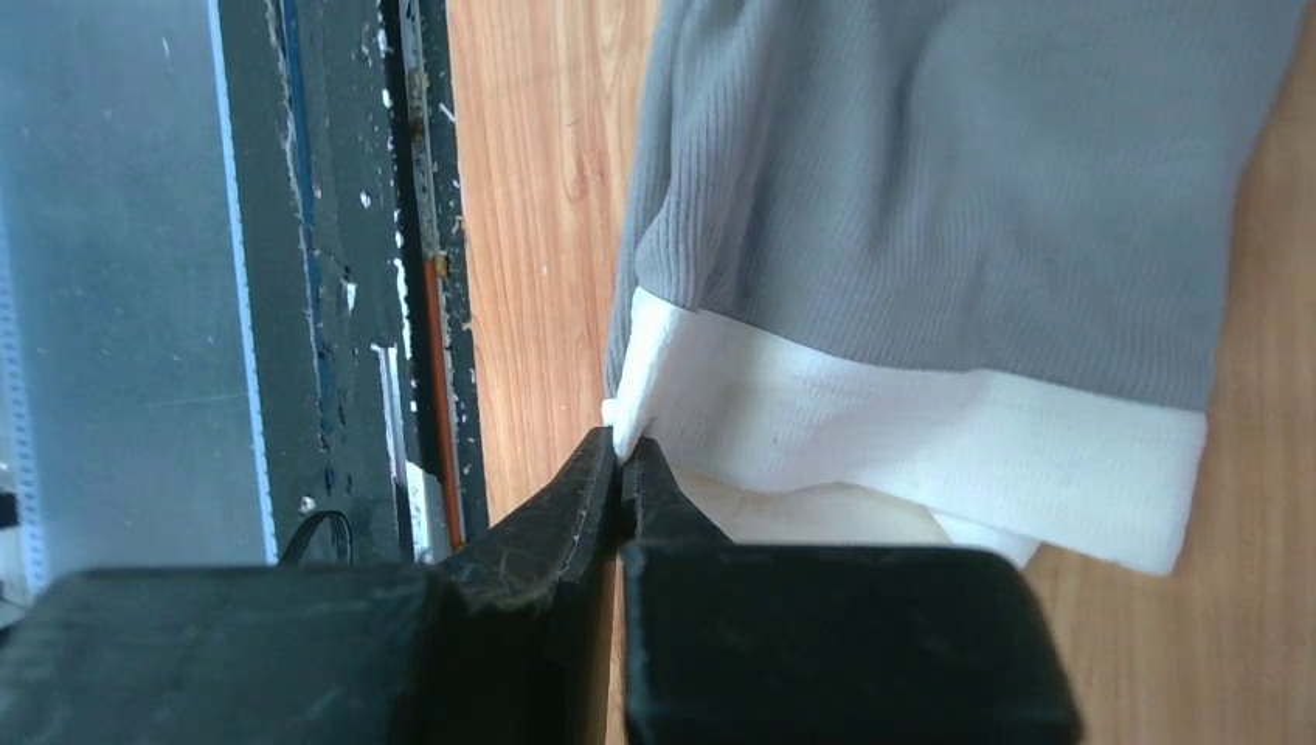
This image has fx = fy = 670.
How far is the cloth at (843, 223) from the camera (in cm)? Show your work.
Real span ≈ 12.9 cm
Endpoints: (631, 184), (1223, 293)
Apparent span = √((1223 − 631)² + (293 − 184)²) = 602 px
Depth = focal length × real span / apparent span = 670 × 12.9 / 602 = 14.4 cm
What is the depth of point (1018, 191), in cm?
14.9
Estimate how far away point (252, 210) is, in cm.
33.2
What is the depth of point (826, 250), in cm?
15.0
